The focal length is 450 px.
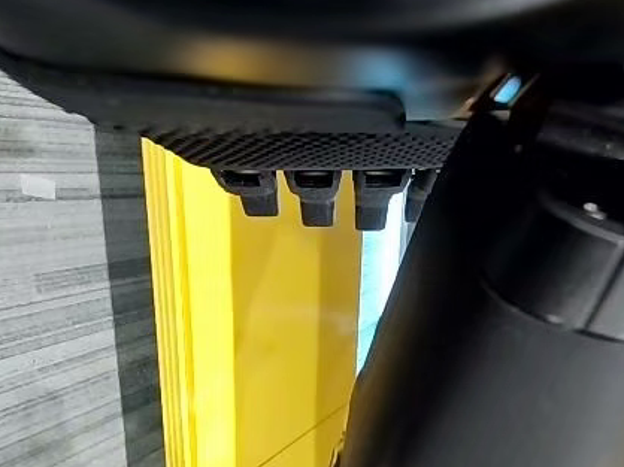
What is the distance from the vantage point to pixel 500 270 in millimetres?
62

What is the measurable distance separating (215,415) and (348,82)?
67.3 centimetres

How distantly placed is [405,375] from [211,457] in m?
0.68

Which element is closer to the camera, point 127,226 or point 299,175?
point 299,175

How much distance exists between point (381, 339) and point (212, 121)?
0.160ft

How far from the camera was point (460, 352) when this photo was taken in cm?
6.9

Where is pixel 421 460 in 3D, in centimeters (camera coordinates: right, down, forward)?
(1.9, 4.0, 7.6)

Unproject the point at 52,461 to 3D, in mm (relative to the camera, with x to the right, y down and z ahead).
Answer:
(-405, 360, 731)

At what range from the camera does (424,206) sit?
76 mm

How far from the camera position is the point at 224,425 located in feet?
2.20

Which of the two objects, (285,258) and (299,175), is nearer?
(299,175)

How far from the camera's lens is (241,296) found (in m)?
0.66

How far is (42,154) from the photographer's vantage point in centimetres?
65.8

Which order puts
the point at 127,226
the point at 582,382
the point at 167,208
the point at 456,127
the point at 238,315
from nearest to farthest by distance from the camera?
the point at 582,382, the point at 456,127, the point at 167,208, the point at 238,315, the point at 127,226

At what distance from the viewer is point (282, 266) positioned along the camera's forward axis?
722mm

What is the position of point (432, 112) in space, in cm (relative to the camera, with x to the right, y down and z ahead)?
(1.8, -1.8, 6.9)

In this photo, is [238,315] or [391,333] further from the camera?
[238,315]

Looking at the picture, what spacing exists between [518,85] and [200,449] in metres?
0.69

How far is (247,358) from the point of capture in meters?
0.69

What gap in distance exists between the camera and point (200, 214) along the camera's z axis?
0.60 m

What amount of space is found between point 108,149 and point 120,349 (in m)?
0.33

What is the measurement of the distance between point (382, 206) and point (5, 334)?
674 mm

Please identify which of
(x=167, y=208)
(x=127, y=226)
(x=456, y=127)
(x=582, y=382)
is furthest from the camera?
(x=127, y=226)
